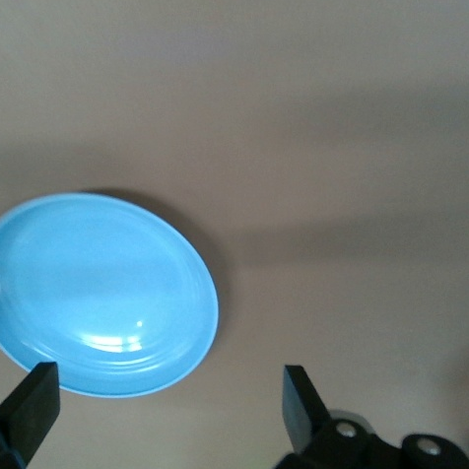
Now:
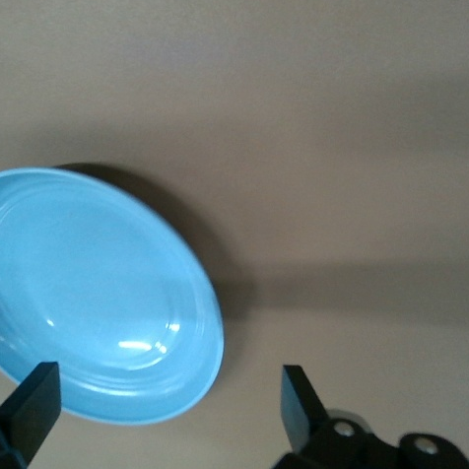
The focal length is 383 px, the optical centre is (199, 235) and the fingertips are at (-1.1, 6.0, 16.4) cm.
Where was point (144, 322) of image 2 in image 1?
[144, 309]
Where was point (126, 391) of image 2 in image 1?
[128, 370]
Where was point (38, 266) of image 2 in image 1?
[50, 271]
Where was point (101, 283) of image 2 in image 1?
[108, 280]
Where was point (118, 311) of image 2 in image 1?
[121, 302]
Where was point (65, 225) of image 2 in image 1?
[71, 233]
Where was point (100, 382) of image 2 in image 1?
[105, 366]
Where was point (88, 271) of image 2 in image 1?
[97, 271]
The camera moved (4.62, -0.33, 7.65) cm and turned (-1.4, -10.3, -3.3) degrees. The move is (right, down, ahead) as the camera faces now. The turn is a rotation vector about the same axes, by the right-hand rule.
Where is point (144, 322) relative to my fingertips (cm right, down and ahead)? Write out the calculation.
In image 1: (144, 309)
Lens distortion: small
Corrected for the turn = (144, 309) rotated by (1.4, 10.3, 3.3) degrees = (209, 297)
Shift in x = 209 - 144 = 65 px
Pixels from centre = 209 - 199 = 10 px
Depth = (focal length × move right - pixels from centre × move ahead) / shift = (383 × 4.62 - 10 × 7.65) / 65 = (1769.46 - 76.5) / 65 = 1692.96 / 65 = 26.0 cm
Right of the camera = (x - centre x) × depth / focal length = (144 - 199) × 26.0 / 383 = -3.7 cm
Down from the camera = (y - centre y) × depth / focal length = (322 - 235) × 26.0 / 383 = 5.9 cm
From the fingertips = (right, down, depth) - fingertips = (-3.7, 5.9, 26.0) - (-1.1, 6.0, 16.4) = (-2.6, -0.1, 9.6) cm
Would the fingertips close on that exact spot? no
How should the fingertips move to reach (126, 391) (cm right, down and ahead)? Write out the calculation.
In image 1: (128, 370)
Lens distortion: small
Corrected for the turn = (128, 370) rotated by (1.4, 10.3, 3.3) degrees = (191, 355)
Shift in x = 191 - 126 = 65 px
Pixels from centre = 191 - 199 = -8 px
Depth = (focal length × move right - pixels from centre × move ahead) / shift = (383 × 4.62 - (-8) × 7.65) / 65 = (1769.46 - (-61.2)) / 65 = 1830.66 / 65 = 28.2 cm
Right of the camera = (x - centre x) × depth / focal length = (126 - 199) × 28.2 / 383 = -5.4 cm
Down from the camera = (y - centre y) × depth / focal length = (391 - 235) × 28.2 / 383 = 11.5 cm
From the fingertips = (right, down, depth) - fingertips = (-5.4, 11.5, 28.2) - (-1.1, 6.0, 16.4) = (-4.3, 5.5, 11.8) cm
Would the fingertips close on that exact spot? no
